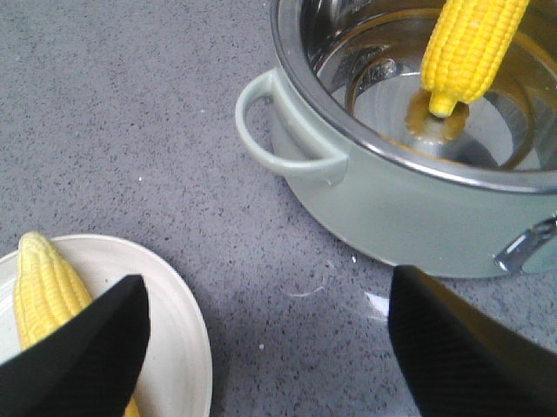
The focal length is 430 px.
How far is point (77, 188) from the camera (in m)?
0.359
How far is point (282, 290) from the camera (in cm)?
30.7
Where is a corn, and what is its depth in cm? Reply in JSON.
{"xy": [474, 30], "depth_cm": 27.1}
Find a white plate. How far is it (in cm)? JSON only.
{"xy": [175, 384], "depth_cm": 27.5}
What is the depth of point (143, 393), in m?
0.273
